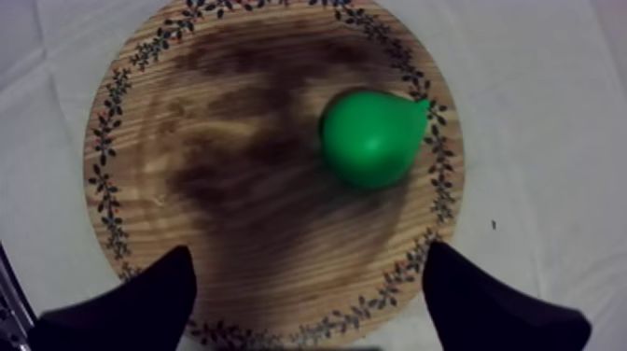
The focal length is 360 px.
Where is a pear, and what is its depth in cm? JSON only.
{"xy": [373, 138], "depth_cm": 22.0}
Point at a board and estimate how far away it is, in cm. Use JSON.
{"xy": [234, 177], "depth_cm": 26.5}
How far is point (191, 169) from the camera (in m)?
0.26
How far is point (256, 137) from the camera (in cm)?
26.6
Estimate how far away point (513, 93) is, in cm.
28.9
